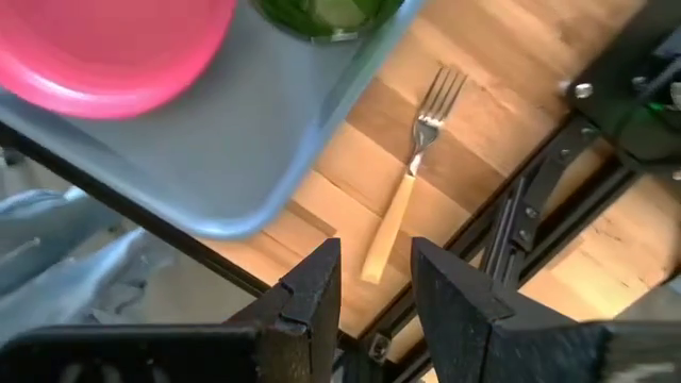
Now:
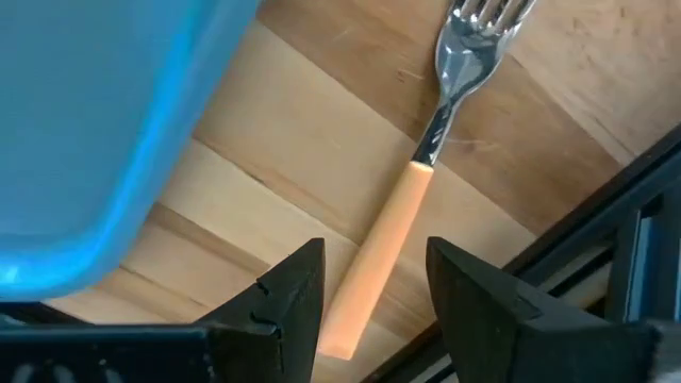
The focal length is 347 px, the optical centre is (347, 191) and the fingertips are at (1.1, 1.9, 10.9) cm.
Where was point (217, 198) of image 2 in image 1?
[317, 195]
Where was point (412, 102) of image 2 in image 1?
[405, 149]
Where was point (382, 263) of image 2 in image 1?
[393, 229]
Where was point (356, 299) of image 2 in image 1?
[380, 247]
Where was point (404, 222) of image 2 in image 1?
[403, 204]
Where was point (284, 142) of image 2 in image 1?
[349, 167]
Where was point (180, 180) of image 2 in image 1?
[301, 187]
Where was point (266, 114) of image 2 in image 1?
[342, 155]
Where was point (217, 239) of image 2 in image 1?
[314, 217]
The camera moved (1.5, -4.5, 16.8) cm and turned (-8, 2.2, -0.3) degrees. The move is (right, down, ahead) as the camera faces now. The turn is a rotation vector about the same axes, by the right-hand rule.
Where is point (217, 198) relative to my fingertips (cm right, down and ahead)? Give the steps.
Same point in image 1: (317, 195)
Lens distortion: small
Corrected for the turn = (317, 195) rotated by (8, -2.2, 0.3) degrees = (303, 146)
Shift in x = 303 - 217 = 86 px
Pixels from centre = 303 - 347 = -44 px
Depth = (focal length × move right - pixels from centre × move ahead) / shift = (347 × 1.5 - (-44) × 16.8) / 86 = (520.5 - (-739.2)) / 86 = 1259.7 / 86 = 14.6 cm
Right of the camera = (x - centre x) × depth / focal length = (217 - 347) × 14.6 / 347 = -5.5 cm
Down from the camera = (y - centre y) × depth / focal length = (198 - 191) × 14.6 / 347 = 0.3 cm
From the fingertips = (right, down, depth) - fingertips = (-5.5, 0.3, 14.6) - (1.1, 1.9, 10.9) = (-6.6, -1.6, 3.7) cm
Is that point where the fingertips would close? no
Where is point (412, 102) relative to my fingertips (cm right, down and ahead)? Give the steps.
Same point in image 1: (405, 149)
Lens distortion: small
Corrected for the turn = (405, 149) rotated by (8, -2.2, 0.3) degrees = (393, 99)
Shift in x = 393 - 412 = -19 px
Pixels from centre = 393 - 347 = 46 px
Depth = (focal length × move right - pixels from centre × move ahead) / shift = (347 × 1.5 - 46 × 16.8) / (-19) = (520.5 - 772.8) / (-19) = -252.3 / (-19) = 13.3 cm
Right of the camera = (x - centre x) × depth / focal length = (412 - 347) × 13.3 / 347 = 2.5 cm
Down from the camera = (y - centre y) × depth / focal length = (102 - 191) × 13.3 / 347 = -3.4 cm
From the fingertips = (right, down, depth) - fingertips = (2.5, -3.4, 13.3) - (1.1, 1.9, 10.9) = (1.4, -5.3, 2.4) cm
Is that point where the fingertips would close? no
